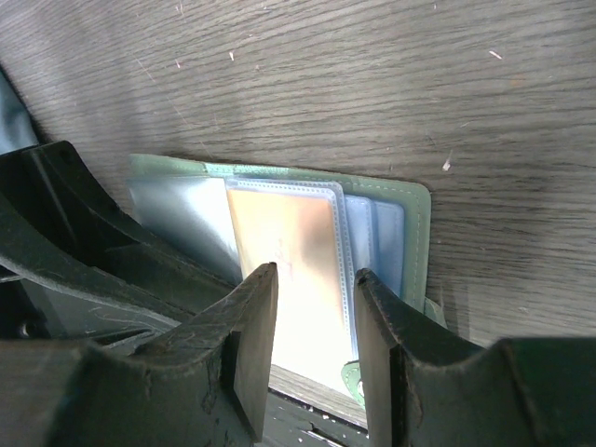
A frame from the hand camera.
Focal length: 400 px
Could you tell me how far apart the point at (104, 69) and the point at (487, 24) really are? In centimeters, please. 19.3 centimeters
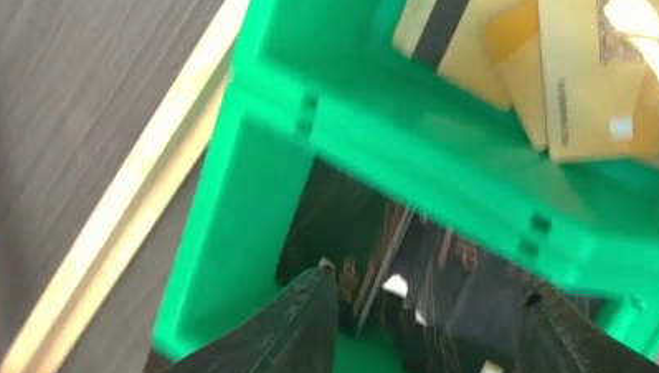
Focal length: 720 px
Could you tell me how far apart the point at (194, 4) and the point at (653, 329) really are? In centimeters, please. 26.0 centimeters
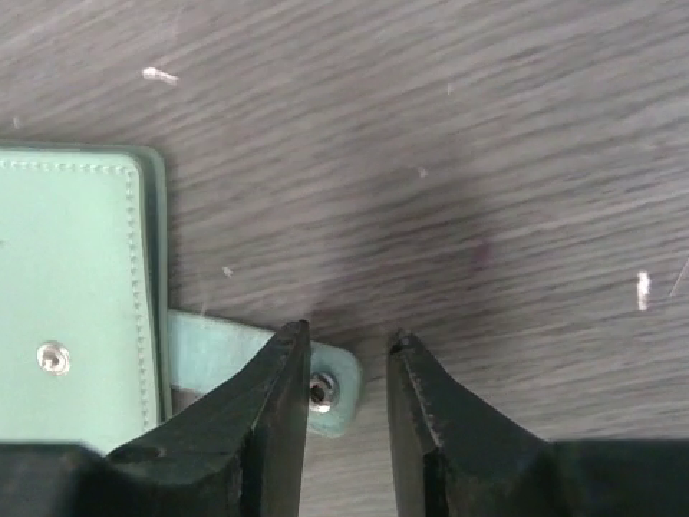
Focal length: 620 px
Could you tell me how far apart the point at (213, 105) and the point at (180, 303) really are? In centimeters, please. 5.2 centimeters
